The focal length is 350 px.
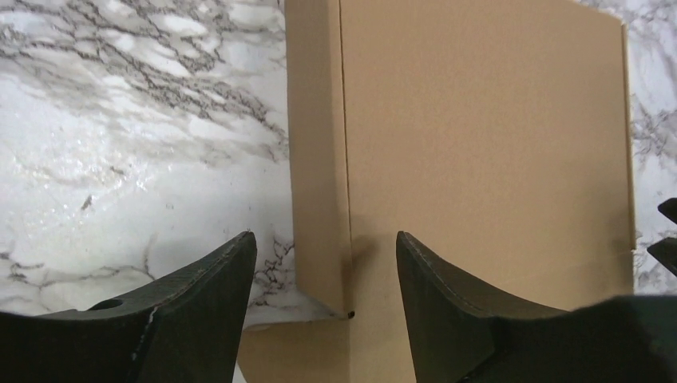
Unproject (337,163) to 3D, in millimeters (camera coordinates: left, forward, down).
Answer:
(2, 153, -14)

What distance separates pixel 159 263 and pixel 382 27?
0.159 meters

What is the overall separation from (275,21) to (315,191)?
108 millimetres

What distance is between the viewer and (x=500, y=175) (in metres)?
0.198

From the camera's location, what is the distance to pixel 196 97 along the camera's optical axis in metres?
0.181

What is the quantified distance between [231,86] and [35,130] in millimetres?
89

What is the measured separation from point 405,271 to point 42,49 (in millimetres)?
184

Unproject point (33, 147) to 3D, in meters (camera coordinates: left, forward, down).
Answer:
(0.135, 0.150, -0.021)

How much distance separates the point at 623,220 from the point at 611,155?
2.02 inches

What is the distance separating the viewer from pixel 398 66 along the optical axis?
0.168 m

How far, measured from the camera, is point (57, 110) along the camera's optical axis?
0.154m

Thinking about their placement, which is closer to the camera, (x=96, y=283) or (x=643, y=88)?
(x=96, y=283)

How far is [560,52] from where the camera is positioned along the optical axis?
0.227m

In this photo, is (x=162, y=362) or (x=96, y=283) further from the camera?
(x=96, y=283)

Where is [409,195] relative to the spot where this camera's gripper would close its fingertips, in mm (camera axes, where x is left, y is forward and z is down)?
(-40, 19, -19)

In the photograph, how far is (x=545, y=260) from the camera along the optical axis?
0.215 meters

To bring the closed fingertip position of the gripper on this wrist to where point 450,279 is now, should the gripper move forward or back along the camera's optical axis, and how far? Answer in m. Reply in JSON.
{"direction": "back", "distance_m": 0.058}

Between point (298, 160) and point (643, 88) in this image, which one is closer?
point (298, 160)

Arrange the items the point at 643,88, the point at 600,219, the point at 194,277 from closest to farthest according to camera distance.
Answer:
the point at 194,277 < the point at 600,219 < the point at 643,88

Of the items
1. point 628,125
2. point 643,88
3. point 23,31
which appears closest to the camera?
point 23,31

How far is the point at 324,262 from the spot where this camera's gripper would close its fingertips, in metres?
0.021

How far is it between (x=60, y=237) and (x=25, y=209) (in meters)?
0.017

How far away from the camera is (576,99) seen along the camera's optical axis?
0.769ft

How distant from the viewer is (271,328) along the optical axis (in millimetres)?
189

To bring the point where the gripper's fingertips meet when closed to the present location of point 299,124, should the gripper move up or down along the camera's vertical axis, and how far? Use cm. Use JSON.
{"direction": "up", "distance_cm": 5.7}

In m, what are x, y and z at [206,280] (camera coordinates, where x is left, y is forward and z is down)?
(0.037, 0.093, 0.023)

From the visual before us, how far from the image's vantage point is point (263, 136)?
0.197 metres
